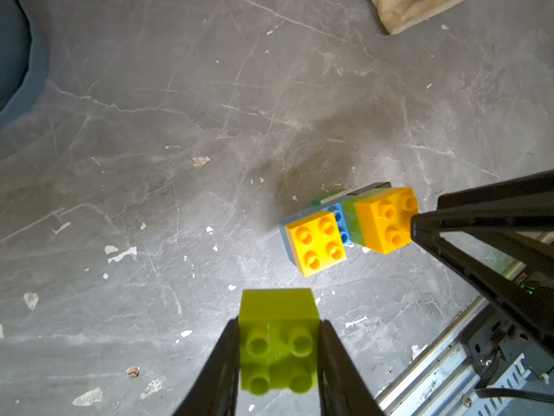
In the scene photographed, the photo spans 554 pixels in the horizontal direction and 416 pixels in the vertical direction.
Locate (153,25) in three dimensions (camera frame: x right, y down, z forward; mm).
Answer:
(-106, -147, 195)

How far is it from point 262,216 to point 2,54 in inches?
8.22

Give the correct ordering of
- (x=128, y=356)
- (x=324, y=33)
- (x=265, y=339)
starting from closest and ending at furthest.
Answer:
(x=265, y=339) < (x=128, y=356) < (x=324, y=33)

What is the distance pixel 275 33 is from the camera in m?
0.22

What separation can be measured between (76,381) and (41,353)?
1.36 inches

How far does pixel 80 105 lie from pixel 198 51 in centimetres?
10.6

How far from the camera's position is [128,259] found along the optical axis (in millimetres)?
197

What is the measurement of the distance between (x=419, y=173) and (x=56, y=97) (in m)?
0.35

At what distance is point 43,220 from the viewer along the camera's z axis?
0.18 metres

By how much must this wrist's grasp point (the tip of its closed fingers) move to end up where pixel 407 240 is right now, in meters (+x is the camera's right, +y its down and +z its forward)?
(0.087, -0.029, 0.059)

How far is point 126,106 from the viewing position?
0.19 meters

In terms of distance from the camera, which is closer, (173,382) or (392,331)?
(173,382)

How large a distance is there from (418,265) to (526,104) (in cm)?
24.7

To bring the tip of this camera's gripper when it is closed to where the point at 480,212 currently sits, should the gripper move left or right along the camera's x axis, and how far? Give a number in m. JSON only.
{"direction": "right", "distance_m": 0.104}

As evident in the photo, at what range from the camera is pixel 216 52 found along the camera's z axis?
20.8cm

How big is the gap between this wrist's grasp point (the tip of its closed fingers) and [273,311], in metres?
0.01

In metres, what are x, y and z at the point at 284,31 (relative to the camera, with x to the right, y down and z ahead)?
(0.007, -0.160, 0.222)

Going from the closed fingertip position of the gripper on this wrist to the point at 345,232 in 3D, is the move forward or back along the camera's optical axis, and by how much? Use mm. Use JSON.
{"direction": "forward", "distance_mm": 83}

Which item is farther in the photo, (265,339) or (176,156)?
(176,156)

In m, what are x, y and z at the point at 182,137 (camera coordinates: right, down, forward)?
(-0.084, -0.059, 0.204)

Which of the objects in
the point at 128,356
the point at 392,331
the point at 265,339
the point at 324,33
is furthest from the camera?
the point at 392,331

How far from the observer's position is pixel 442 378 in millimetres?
279

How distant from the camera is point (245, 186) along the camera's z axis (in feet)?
0.72

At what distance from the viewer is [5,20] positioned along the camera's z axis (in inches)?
5.83

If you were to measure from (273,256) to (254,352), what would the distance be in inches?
5.66

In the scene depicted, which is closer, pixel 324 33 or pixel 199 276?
pixel 199 276

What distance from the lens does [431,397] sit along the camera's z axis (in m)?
0.28
